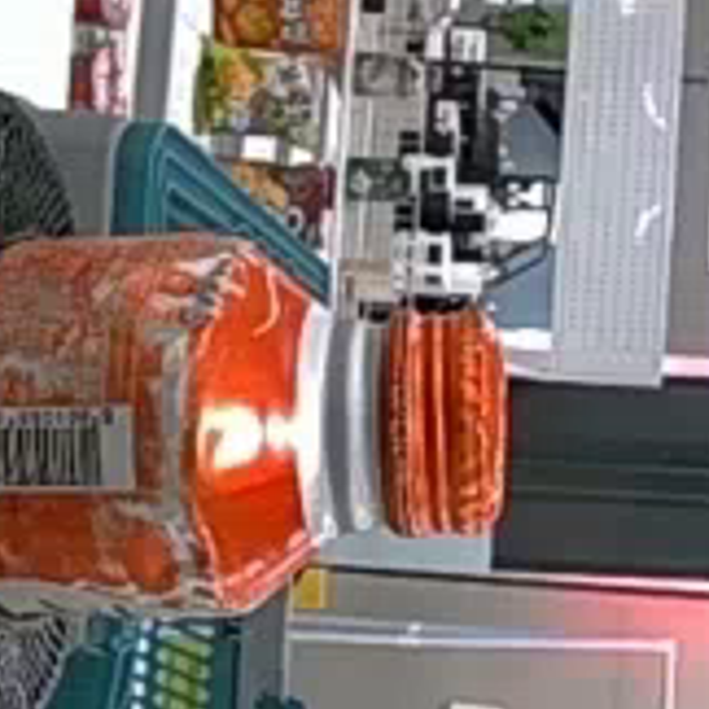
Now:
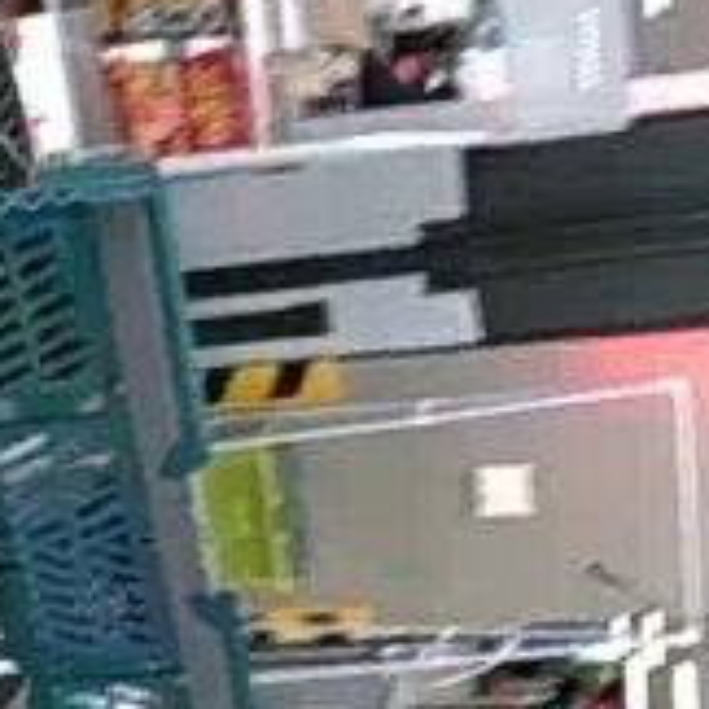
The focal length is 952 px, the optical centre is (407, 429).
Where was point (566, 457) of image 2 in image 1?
[541, 707]
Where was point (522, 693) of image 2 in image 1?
out of view
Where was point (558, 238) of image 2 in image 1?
[587, 471]
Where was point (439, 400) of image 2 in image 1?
[429, 625]
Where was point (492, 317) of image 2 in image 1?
[509, 538]
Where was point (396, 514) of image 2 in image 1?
out of view
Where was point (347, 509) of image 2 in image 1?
out of view
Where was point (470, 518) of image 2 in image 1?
out of view
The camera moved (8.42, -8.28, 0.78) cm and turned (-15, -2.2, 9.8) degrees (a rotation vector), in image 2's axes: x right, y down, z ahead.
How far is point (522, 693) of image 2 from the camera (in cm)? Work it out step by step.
Same point in image 1: out of view, so can't triangulate
Depth by eye ≈ 531.3 cm
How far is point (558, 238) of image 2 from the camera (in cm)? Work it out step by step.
Same point in image 1: (587, 471)
Lens distortion: small
Without the rotation = (587, 471) rotated by (15, 2.2, -9.8) degrees = (614, 183)
Shift in x = 614 − 558 = 56 px
Pixels from centre = 614 − 407 = 207 px
Depth = (focal length × move right − pixels from centre × move ahead) ÷ shift = (952 × 8.42 − 207 × 0.78) ÷ 56 = (8015.84 − 161.46) ÷ 56 = 7854.38 ÷ 56 = 140.3 cm
